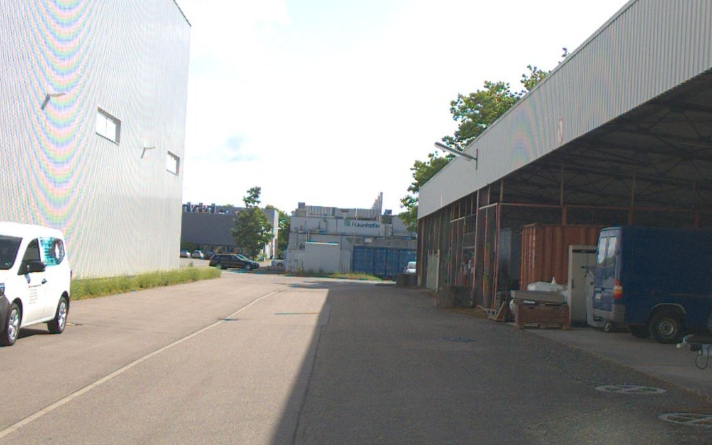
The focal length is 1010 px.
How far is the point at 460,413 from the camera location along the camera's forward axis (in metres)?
10.4

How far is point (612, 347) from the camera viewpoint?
18850mm

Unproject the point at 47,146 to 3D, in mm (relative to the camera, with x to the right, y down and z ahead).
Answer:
(-10030, -2337, 32774)

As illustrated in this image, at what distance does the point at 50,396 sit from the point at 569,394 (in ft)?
19.6

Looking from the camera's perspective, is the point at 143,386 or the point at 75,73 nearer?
the point at 143,386

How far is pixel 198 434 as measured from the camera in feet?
28.9

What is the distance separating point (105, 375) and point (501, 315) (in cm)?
1587

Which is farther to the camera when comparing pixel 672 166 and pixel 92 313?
pixel 672 166

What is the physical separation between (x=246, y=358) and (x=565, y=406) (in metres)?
5.73

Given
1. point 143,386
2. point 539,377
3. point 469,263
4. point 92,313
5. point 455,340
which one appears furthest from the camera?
point 469,263

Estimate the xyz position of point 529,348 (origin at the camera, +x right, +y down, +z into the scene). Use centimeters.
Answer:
(316, 219, 1854)

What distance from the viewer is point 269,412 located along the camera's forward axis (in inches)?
398

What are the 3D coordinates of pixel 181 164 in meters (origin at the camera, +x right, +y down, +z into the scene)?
(-10.38, -3.30, 60.41)

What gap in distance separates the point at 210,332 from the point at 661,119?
37.1ft

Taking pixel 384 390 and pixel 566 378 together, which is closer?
pixel 384 390

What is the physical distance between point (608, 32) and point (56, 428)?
12.7m

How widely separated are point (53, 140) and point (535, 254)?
16253 mm

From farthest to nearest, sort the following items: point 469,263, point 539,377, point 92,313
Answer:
point 469,263
point 92,313
point 539,377

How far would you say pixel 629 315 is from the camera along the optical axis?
20855mm

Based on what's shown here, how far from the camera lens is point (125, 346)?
54.9 feet

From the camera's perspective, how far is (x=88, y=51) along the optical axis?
37.6 m

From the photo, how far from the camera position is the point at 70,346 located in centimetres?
1607

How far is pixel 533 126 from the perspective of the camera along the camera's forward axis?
25.1 meters
